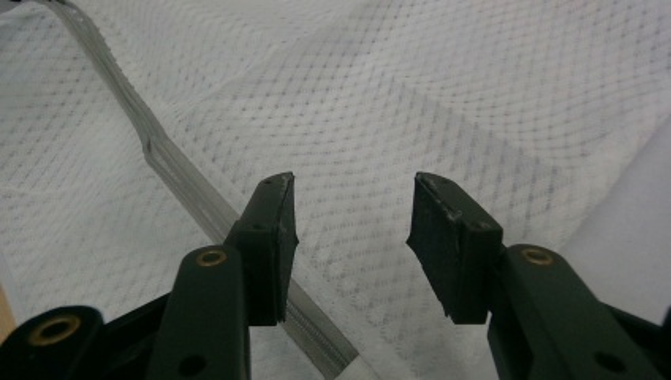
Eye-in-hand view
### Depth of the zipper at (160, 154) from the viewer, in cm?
Somewhere near 17.7 centimeters.

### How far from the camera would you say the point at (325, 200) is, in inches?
Its depth is about 6.2 inches.

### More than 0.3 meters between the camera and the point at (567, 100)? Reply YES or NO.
NO.

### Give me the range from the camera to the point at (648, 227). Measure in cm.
Looks like 13.5 centimeters.

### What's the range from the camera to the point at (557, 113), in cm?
Roughly 16.2 centimeters from the viewpoint.

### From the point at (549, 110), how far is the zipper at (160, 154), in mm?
Around 194 millimeters.

